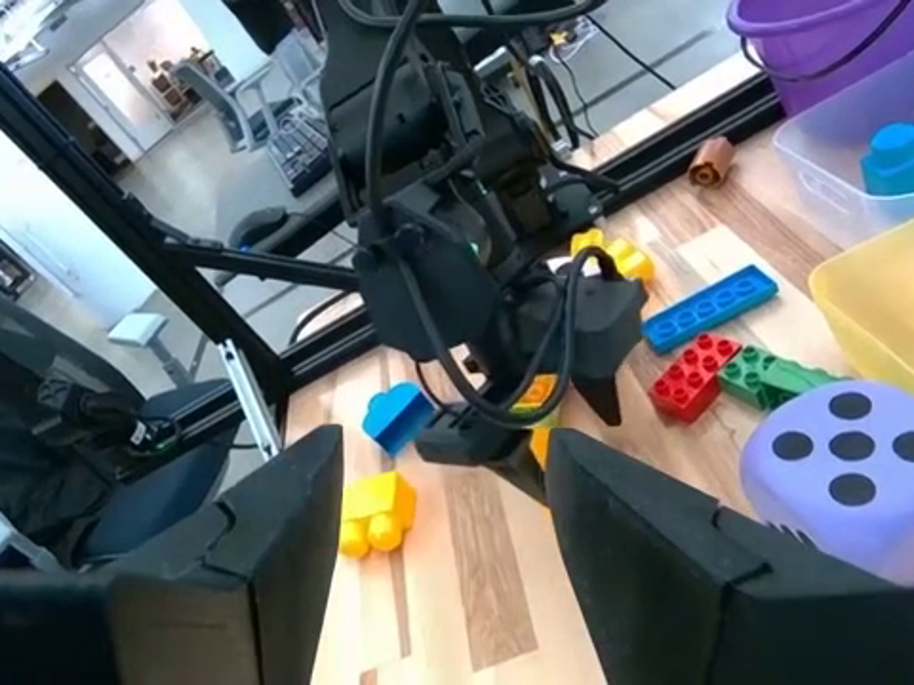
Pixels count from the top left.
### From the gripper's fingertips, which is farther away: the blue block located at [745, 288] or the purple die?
the blue block

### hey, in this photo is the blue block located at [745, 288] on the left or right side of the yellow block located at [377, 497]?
right

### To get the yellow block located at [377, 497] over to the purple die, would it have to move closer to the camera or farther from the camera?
closer

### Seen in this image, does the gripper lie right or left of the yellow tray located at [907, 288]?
left

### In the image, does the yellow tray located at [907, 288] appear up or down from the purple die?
up

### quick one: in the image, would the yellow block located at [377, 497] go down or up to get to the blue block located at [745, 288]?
up

